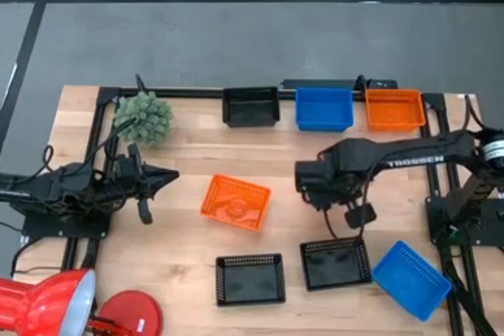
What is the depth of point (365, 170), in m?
0.72
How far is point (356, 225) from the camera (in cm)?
87.0
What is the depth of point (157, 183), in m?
0.89
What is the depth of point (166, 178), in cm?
90.0
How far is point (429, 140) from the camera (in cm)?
68.8
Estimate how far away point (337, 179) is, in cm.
74.0
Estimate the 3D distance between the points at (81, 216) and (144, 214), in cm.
19.1
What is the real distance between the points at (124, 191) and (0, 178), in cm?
26.2
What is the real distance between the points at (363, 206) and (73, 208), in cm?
63.0
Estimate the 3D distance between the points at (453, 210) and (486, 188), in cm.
12.8
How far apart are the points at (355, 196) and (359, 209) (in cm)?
3.7
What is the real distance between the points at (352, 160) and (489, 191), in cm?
29.5
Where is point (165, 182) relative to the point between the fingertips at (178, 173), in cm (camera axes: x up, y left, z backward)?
-2.0, 2.6, 1.1
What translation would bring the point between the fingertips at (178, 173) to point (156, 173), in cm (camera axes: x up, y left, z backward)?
0.0, 4.5, 1.6
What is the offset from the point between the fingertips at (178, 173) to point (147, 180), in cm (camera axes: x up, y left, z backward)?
-1.5, 5.7, 4.3
